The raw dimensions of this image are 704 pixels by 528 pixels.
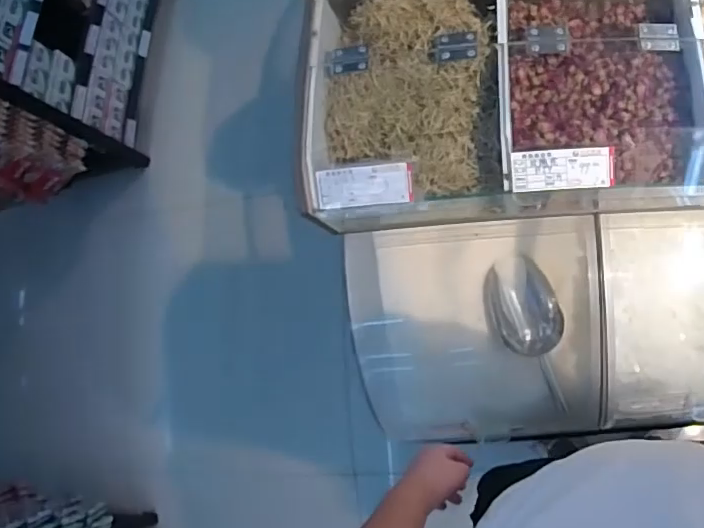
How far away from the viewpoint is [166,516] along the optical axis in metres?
1.694

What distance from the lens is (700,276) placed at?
72.8 cm

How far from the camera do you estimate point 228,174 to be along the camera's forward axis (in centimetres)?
190.1

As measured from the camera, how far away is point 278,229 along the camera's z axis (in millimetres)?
1837

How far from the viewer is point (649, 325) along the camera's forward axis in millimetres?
751

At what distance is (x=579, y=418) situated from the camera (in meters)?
0.808

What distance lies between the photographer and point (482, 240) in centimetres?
85.3

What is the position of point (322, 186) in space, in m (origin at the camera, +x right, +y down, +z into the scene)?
(-0.031, -0.075, 0.603)

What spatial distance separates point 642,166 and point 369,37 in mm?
318

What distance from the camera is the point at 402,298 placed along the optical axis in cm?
90.2

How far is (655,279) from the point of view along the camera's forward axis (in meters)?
0.750

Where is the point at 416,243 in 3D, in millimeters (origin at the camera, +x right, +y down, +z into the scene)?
(91, -29, 866)

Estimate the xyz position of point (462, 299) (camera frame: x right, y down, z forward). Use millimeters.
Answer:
(160, 52, 879)
